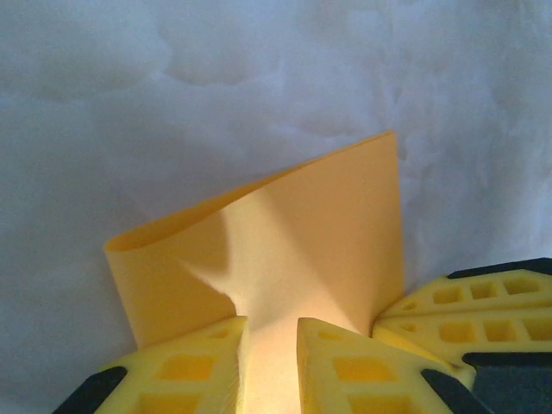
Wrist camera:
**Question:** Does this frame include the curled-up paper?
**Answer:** Yep

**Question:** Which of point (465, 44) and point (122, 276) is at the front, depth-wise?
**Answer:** Point (122, 276)

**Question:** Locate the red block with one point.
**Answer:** Not visible

